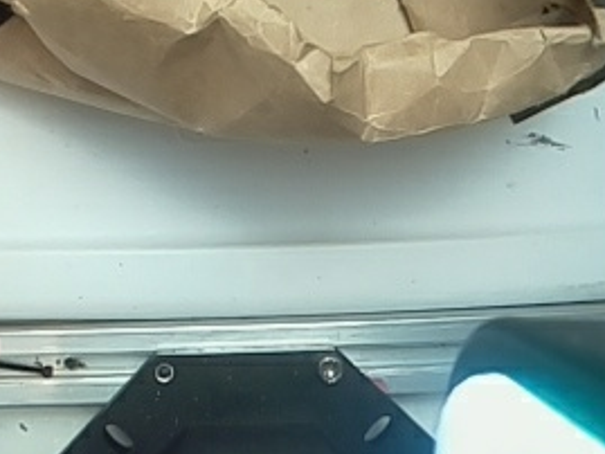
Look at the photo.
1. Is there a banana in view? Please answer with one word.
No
2. Distance between the paper basin near column 201, row 23 and the point near column 248, row 205 please
(Unit: centimeters)
12.1 centimetres
3. What is the depth value of the point near column 248, row 205 in centimeters?
28.8 centimetres
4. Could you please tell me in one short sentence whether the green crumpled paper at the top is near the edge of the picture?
The crumpled paper at the top edge is brown, not green.
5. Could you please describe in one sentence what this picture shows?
A crumpled brown paper object rests on a white surface, with a metal rail, a black plate with screws and a dark, brightly lit object below it.
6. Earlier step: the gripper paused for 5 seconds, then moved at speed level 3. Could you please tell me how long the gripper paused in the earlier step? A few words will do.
5 seconds
7. Who's closer to the camera, the spot at pixel column 358, row 282 or the paper basin near column 201, row 23?
the paper basin near column 201, row 23
